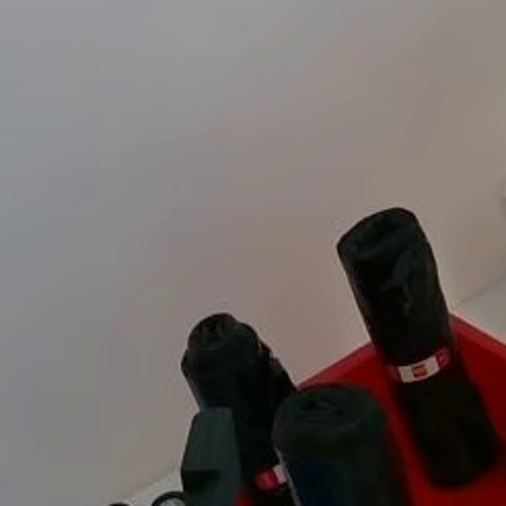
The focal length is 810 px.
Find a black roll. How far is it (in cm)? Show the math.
Pixel: (385, 251)
Edges: (384, 362), (453, 335)
Apparent span = √((453 − 384)² + (362 − 335)²) = 74 px
Physical span ≈ 3.8 cm
Depth = focal length × physical span / apparent span = 810 × 3.8 / 74 = 41.6 cm
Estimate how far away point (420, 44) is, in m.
0.576
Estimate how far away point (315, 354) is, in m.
0.582
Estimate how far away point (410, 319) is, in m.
0.401
